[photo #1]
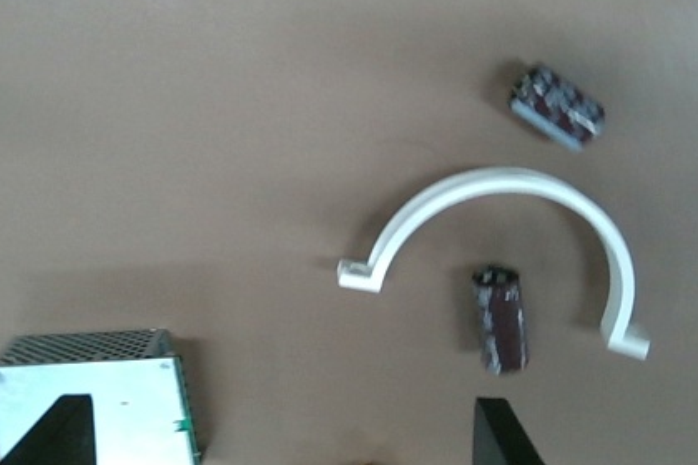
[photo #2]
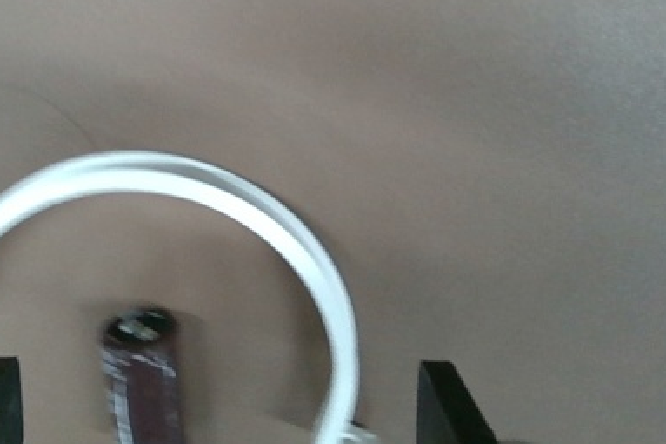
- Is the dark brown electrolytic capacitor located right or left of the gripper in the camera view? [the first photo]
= right
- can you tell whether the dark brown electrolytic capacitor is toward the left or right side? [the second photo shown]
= left
